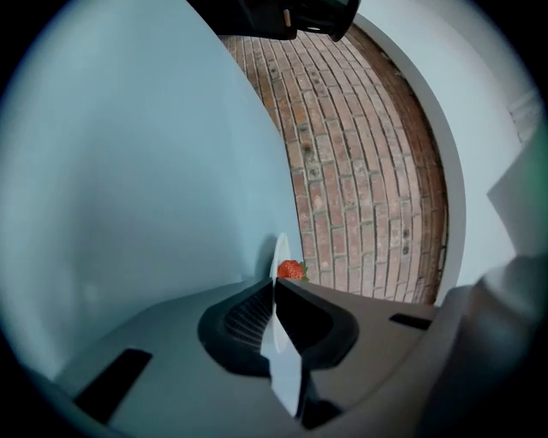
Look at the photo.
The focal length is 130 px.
Q: In terms of distance from the camera, by what margin does the spot at pixel 370,288 exceed the spot at pixel 198,255, in metres?
A: around 0.36 m
Q: What's the depth of the spot at pixel 156,257 in this frame, in metres?
A: around 0.04 m
Q: distance from camera to the spot at pixel 360,241, in metres?
A: around 0.43 m
Q: Find the distance between the spot at pixel 316,221 and the spot at pixel 360,241. Use metres.
A: around 0.19 m
